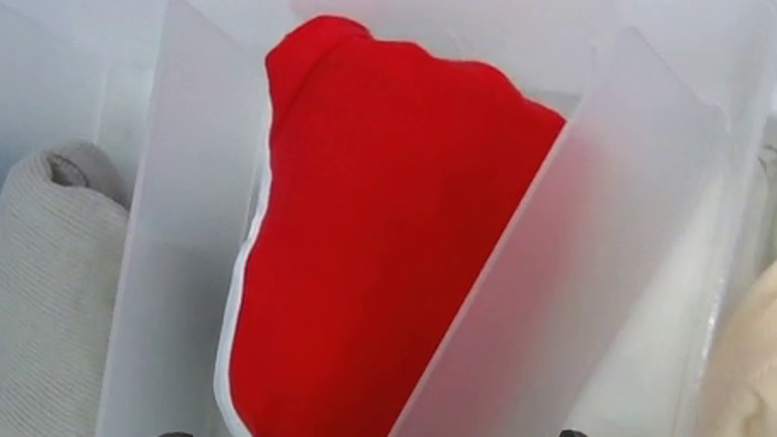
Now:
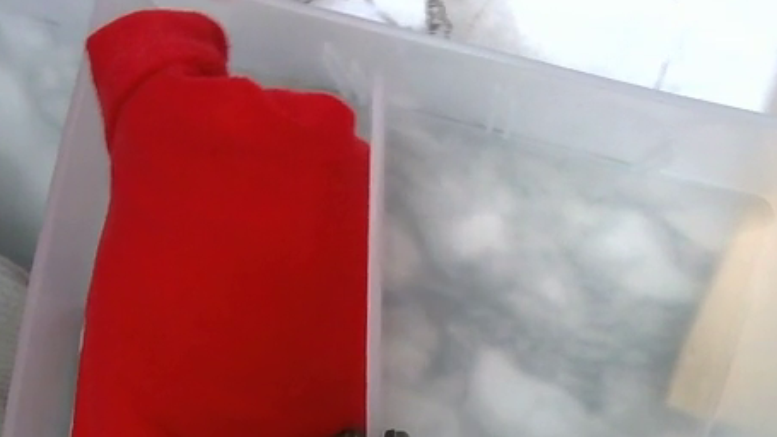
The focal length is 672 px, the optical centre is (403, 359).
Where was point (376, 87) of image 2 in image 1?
hidden
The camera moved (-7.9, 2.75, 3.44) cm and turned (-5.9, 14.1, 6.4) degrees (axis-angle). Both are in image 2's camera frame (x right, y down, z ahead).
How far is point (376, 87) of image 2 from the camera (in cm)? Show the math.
In image 1: hidden, so can't triangulate
Depth by eye: about 16.4 cm
